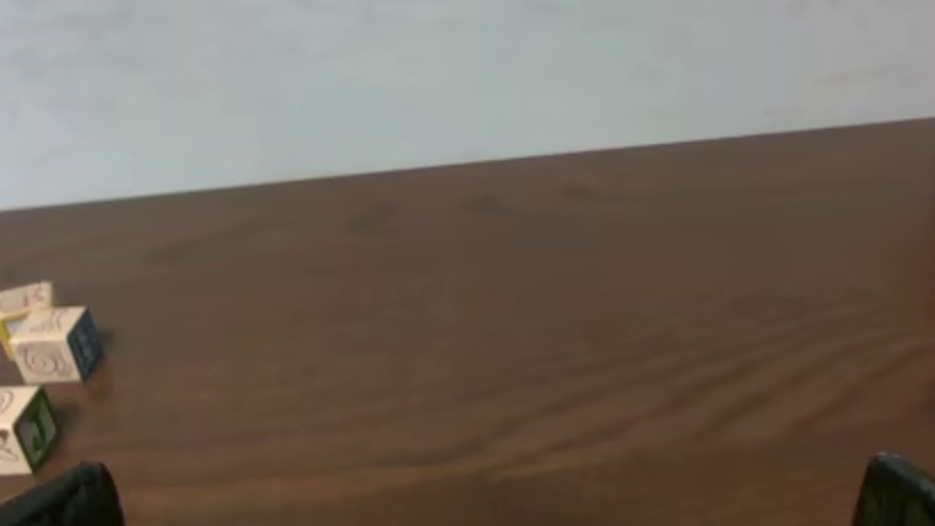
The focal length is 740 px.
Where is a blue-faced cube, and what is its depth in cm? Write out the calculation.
Position in the image: (56, 339)
Edges: (55, 310), (58, 381)
Span in the image = √((58 − 55)² + (381 − 310)²) = 71 px
Physical span ≈ 3.8 cm
Distance = focal length × physical span ÷ span in the image = 740 × 3.8 ÷ 71 = 39.6 cm
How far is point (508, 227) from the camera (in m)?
0.527
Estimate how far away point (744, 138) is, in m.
0.655
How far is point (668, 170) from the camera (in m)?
0.604
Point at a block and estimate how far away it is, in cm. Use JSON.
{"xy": [5, 424], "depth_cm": 32.6}
